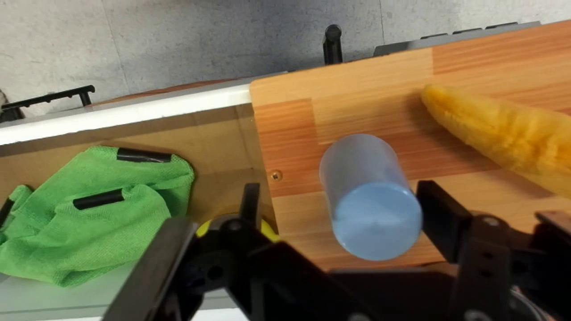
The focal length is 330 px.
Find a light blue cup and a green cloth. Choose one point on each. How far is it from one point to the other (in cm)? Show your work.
Light blue cup: pixel (375, 212), depth ≈ 13.9 cm
Green cloth: pixel (66, 243), depth ≈ 32.4 cm
Difference in the image plane ≈ 26.2 cm
Depth difference = 32.4 - 13.9 = 18.5 cm
Distance = √(difference in the image plane² + depth difference²) = √(26.2² + 18.5²) = 32.1 cm
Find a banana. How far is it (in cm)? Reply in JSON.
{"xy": [518, 134], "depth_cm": 15.6}
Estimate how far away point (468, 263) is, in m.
0.09
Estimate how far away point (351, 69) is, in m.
0.19
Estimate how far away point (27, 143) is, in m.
0.33
